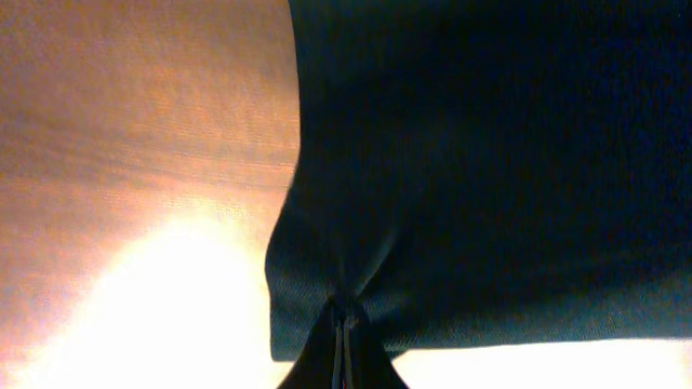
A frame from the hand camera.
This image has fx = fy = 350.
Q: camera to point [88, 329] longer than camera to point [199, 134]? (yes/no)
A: Yes
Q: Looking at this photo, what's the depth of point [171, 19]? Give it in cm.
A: It's roughly 25.7 centimetres from the lens.
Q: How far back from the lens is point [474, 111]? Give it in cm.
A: I'd say 26.5 centimetres.
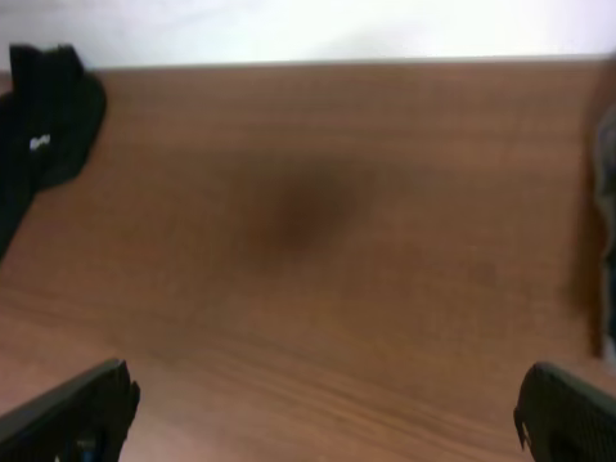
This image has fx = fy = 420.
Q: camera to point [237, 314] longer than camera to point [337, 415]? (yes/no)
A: Yes
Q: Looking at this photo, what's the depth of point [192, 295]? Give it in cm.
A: It's roughly 47.9 centimetres from the lens.
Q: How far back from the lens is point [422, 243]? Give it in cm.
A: I'd say 41.4 centimetres.
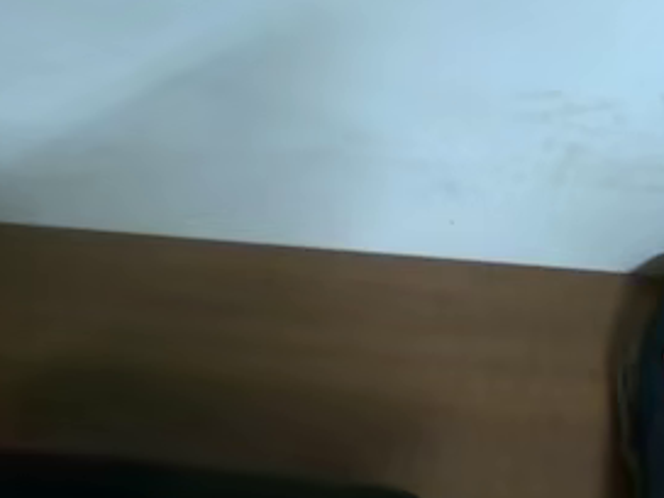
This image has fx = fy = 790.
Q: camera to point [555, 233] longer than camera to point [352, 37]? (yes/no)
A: Yes
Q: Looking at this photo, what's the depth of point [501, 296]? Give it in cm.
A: It's roughly 71.1 centimetres from the lens.
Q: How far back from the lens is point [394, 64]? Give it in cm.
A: I'd say 58.0 centimetres.
